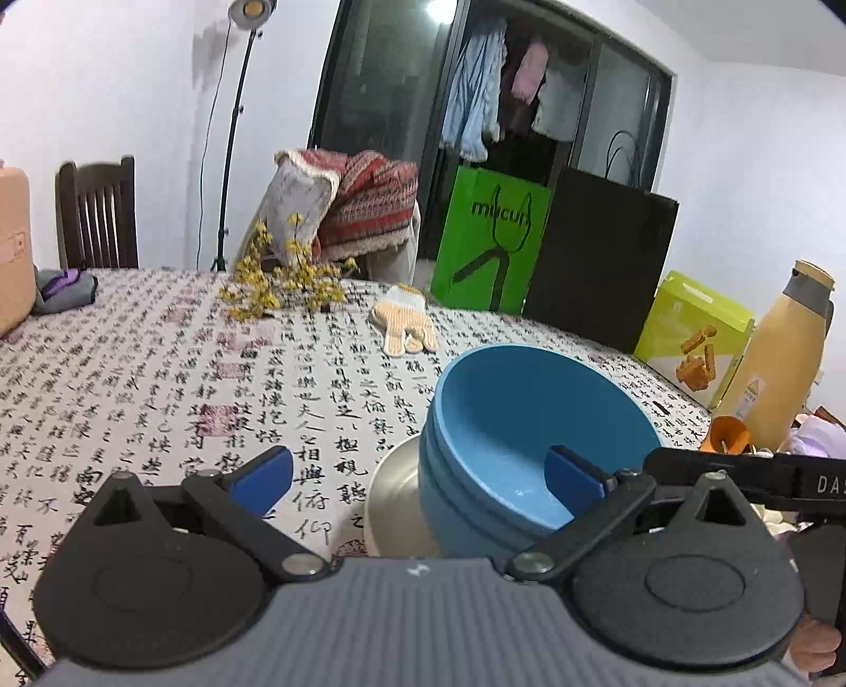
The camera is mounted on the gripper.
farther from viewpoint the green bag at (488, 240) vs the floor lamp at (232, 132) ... floor lamp
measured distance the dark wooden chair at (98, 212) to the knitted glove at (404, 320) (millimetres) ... 933
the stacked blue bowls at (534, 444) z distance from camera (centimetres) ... 28.7
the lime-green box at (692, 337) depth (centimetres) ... 62.2
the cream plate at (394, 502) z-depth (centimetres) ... 26.8
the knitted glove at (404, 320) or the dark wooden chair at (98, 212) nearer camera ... knitted glove
